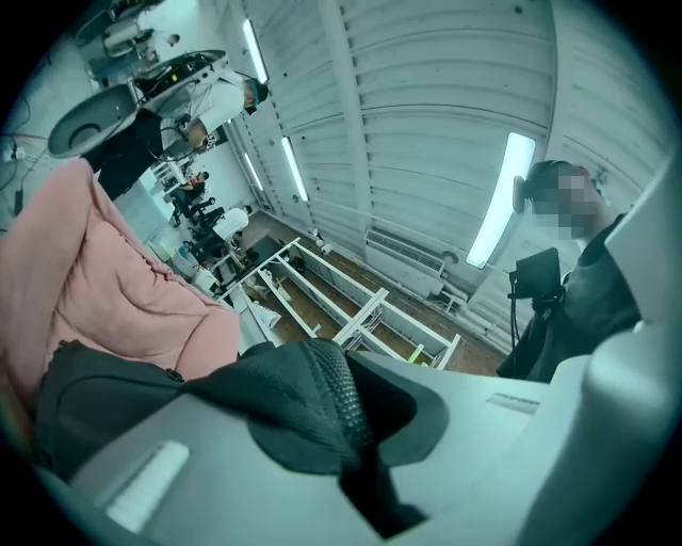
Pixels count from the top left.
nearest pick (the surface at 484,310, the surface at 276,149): the surface at 484,310
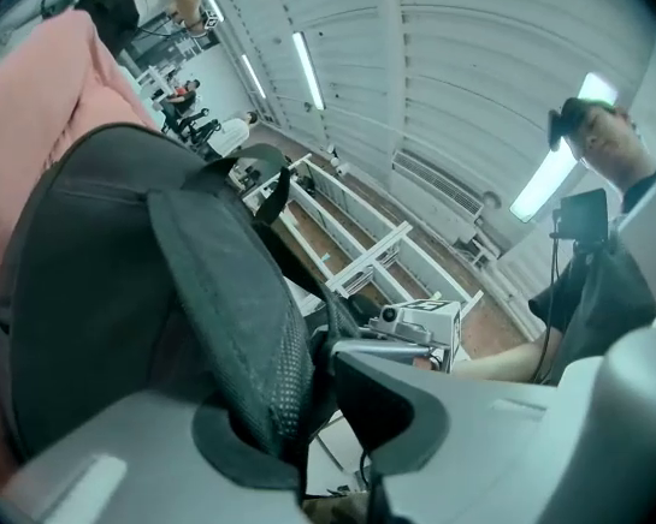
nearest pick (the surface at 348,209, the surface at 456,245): the surface at 456,245
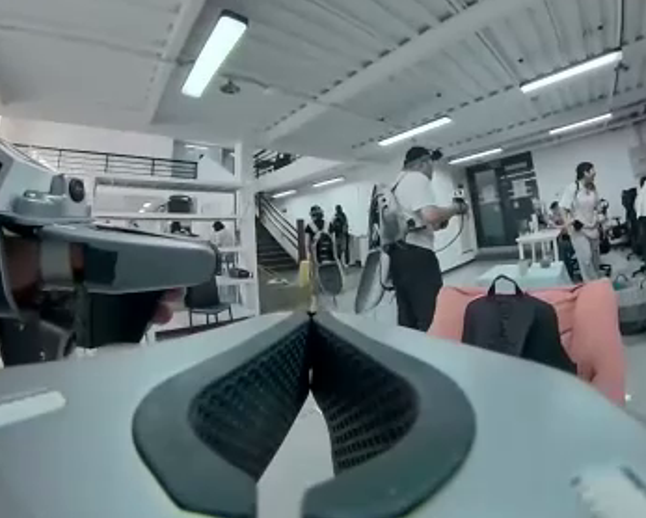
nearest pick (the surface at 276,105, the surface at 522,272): the surface at 522,272
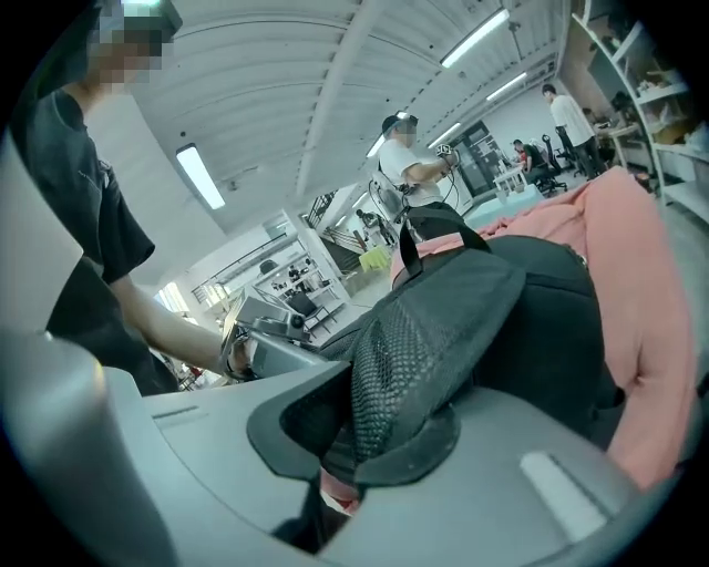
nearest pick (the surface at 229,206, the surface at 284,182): the surface at 229,206
